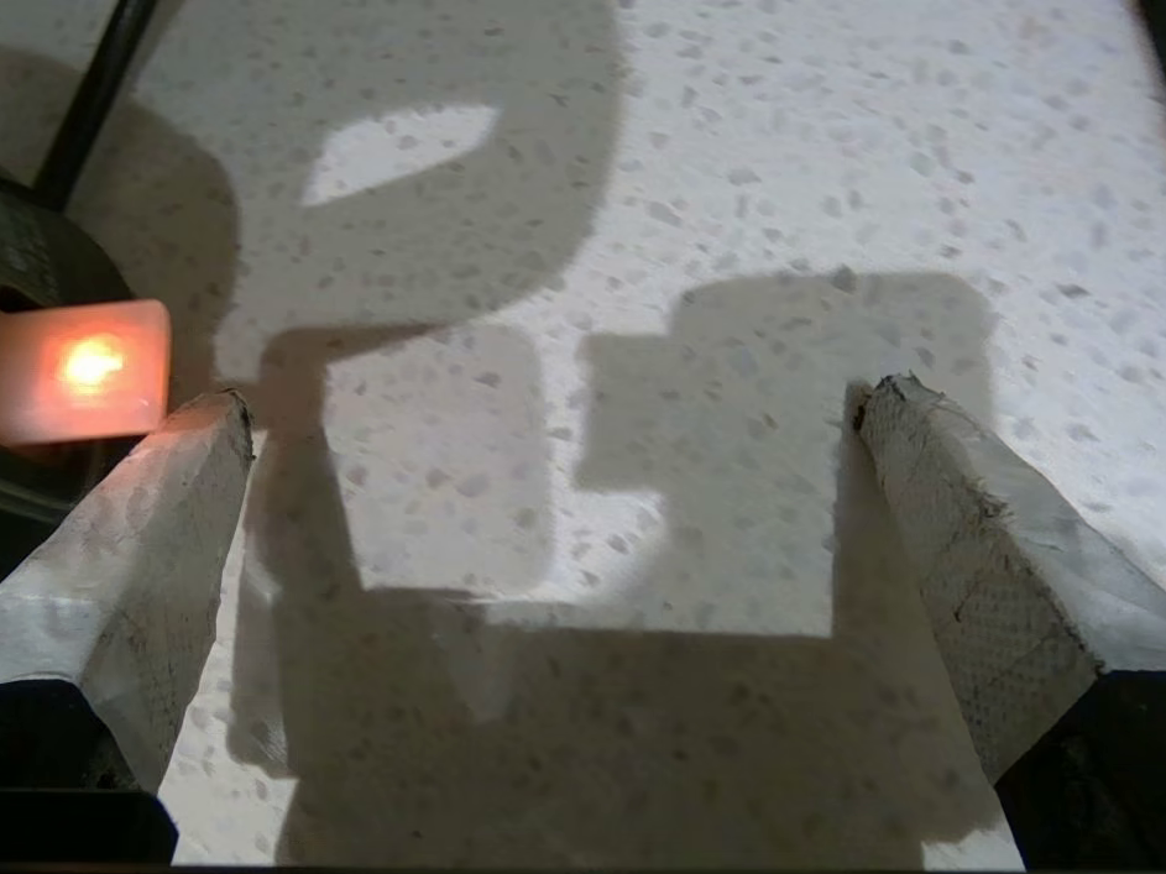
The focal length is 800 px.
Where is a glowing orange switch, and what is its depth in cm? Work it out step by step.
Location: (76, 369)
Edge pixels: (68, 307), (77, 440)
Apparent size = sqrt((77 - 68)**2 + (440 - 307)**2) = 133 px
Actual size ~ 1.8 cm
Depth = focal length * actual size / apparent size = 800 * 1.8 / 133 = 10.8 cm
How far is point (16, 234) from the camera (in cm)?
12.4
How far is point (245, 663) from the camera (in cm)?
13.7
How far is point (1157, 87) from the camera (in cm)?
13.7
